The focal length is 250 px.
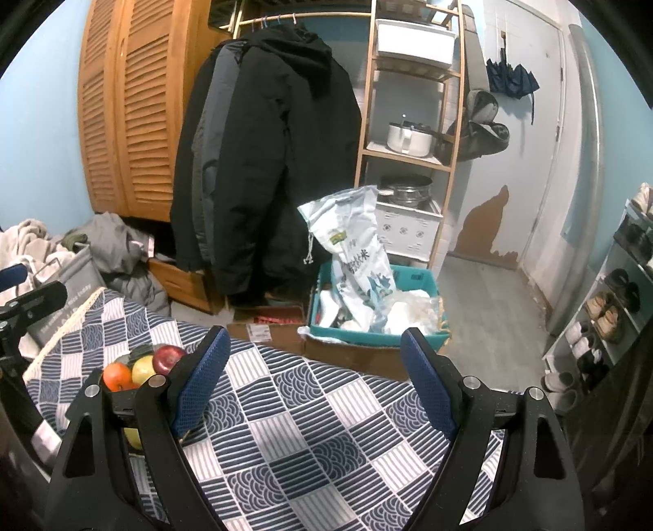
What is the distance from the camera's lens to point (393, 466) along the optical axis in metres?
0.297

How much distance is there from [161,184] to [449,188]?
0.930m

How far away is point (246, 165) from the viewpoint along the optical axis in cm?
53.1

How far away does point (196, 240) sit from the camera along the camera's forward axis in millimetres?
684

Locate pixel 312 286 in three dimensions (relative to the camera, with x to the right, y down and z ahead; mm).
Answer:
(-9, 63, 722)

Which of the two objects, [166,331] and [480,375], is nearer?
[166,331]

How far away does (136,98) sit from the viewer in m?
0.542

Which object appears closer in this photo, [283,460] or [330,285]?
[283,460]

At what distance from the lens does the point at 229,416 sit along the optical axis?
1.114 feet

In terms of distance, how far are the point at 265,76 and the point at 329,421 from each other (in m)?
0.732

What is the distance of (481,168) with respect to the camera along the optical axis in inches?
47.58

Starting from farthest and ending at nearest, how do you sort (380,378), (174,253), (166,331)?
(174,253), (166,331), (380,378)

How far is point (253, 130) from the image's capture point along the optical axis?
510mm

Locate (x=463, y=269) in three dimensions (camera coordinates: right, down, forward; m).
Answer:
(0.964, 0.033, 1.445)

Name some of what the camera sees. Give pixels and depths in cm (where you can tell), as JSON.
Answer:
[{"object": "fruit", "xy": [168, 358], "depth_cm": 35.0}, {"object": "plate", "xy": [127, 358], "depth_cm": 40.5}, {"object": "shoe rack", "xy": [612, 294]}]

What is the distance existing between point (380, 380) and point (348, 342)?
168 mm

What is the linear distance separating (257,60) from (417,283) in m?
0.783

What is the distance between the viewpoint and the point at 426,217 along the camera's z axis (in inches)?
27.17
